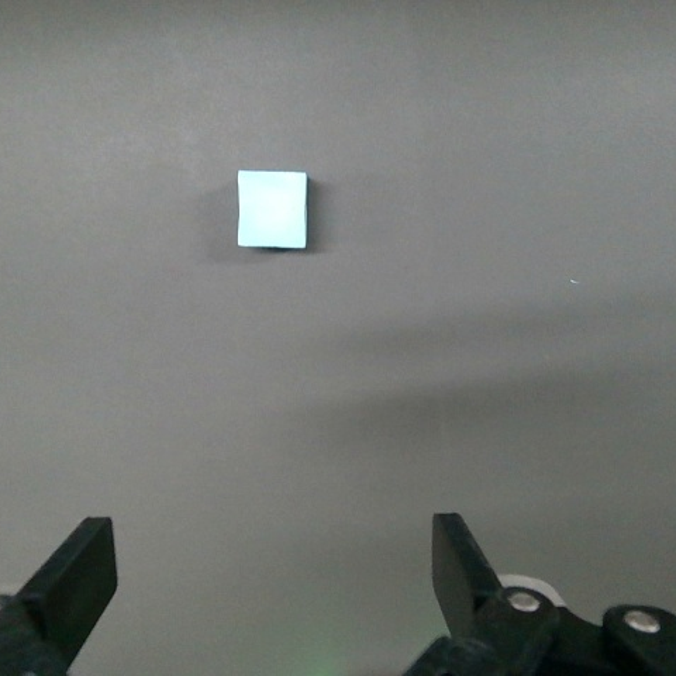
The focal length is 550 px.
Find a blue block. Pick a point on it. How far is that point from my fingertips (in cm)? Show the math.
Where the fingertips would meet: at (275, 550), depth: about 16.4 cm
Blue block: at (272, 196), depth: about 45.8 cm
Ahead = object depth - fingertip depth = 45.8 - 16.4 = 29.4 cm
Right of the fingertips: about -2.1 cm
Down from the fingertips: about -18.6 cm
Distance = sqrt(ahead^2 + right^2 + down^2) = sqrt(29.4^2 + (-2.1)^2 + (-18.6)^2) = 34.9 cm
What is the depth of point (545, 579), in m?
0.61
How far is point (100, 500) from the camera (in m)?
0.59
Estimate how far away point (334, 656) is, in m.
0.64
